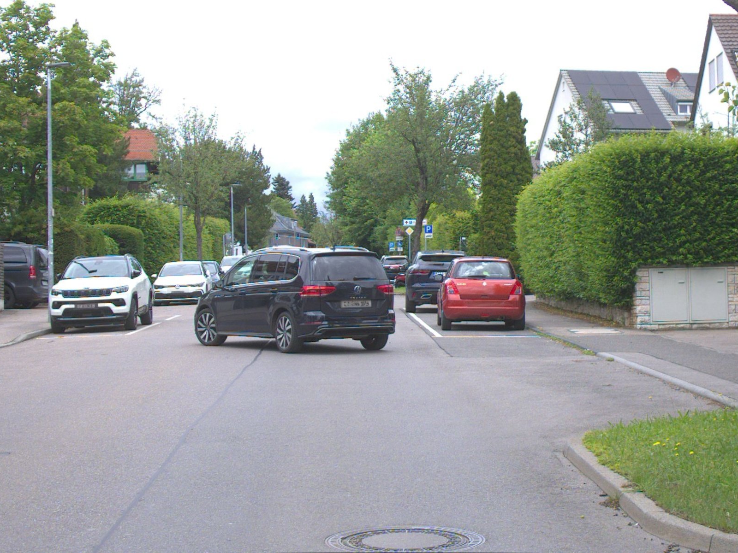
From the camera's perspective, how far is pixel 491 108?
211ft

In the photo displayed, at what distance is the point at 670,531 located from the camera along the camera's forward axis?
8262 millimetres

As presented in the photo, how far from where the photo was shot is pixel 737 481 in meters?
9.35

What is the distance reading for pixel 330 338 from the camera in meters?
24.4

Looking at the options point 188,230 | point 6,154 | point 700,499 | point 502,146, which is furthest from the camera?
point 188,230

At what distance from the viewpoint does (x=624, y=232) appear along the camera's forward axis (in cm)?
3077

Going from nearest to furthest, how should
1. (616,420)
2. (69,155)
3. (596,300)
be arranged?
(616,420) < (596,300) < (69,155)

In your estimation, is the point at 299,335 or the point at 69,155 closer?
the point at 299,335

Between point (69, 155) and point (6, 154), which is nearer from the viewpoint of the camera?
point (6, 154)

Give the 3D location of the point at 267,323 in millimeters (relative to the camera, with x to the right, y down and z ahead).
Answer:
(-1657, 768, 25846)

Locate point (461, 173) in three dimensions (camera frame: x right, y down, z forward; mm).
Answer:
(3643, -4047, 62194)

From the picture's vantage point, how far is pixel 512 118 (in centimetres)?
5987

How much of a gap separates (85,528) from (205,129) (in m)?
54.7

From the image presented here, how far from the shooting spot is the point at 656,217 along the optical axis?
3060cm

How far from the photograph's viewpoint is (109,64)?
5477 cm

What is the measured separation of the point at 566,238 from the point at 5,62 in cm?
2510

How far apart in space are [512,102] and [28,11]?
1830 cm

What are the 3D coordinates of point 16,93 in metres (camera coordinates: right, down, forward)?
(-11.45, -5.91, 51.58)

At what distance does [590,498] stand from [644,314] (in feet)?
70.9

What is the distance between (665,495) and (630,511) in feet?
0.78

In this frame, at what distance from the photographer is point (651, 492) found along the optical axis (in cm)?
936

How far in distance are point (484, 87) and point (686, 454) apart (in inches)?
2101

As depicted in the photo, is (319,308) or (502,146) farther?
(502,146)
